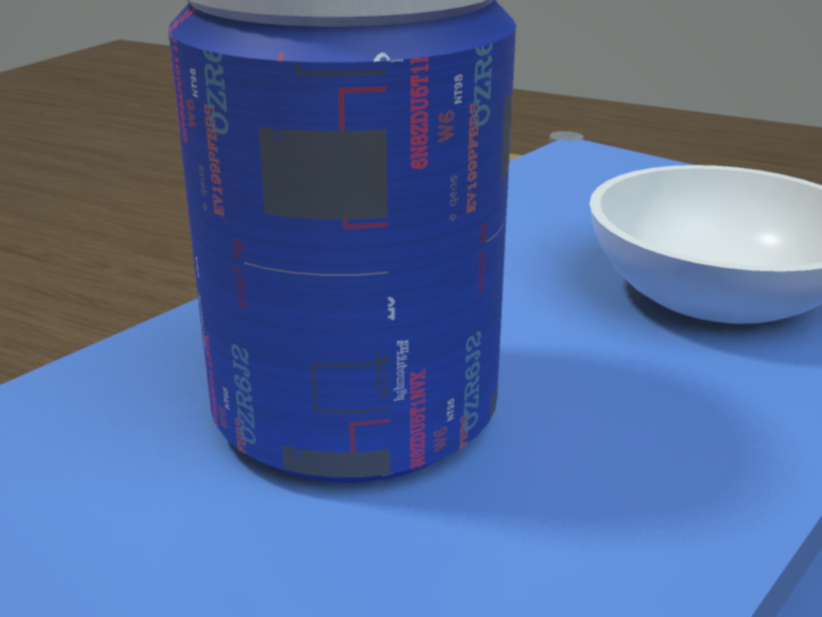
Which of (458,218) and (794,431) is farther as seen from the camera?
(794,431)

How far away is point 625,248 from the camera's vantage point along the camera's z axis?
0.870ft

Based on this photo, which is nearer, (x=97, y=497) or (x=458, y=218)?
(x=458, y=218)

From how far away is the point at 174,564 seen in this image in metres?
0.190

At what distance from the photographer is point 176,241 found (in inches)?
130.47

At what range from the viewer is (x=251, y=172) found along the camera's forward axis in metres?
0.177

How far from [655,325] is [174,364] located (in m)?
0.135

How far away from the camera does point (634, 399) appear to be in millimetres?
243

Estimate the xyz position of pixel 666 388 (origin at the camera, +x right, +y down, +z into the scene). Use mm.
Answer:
(65, 20, 247)

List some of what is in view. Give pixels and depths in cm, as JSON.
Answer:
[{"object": "bowl", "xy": [715, 231], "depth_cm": 31.5}]

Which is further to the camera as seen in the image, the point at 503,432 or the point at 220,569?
the point at 503,432

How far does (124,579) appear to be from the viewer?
0.610 feet

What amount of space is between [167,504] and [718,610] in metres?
0.113

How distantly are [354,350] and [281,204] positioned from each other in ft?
0.107

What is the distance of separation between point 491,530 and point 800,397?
0.096 m

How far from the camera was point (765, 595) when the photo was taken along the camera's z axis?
18.3 centimetres

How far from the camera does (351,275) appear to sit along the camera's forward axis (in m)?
0.183

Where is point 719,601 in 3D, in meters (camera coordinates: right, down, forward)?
(0.058, 0.055, 0.181)
